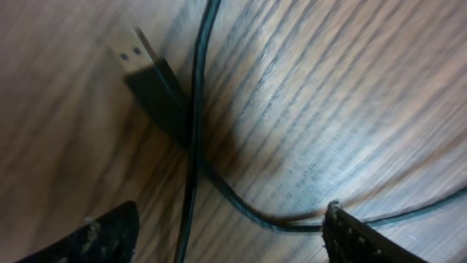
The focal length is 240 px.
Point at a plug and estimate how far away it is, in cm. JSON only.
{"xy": [151, 81], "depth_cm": 9.7}
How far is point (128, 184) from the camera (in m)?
0.109
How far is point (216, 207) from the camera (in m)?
0.117
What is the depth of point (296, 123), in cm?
11.0
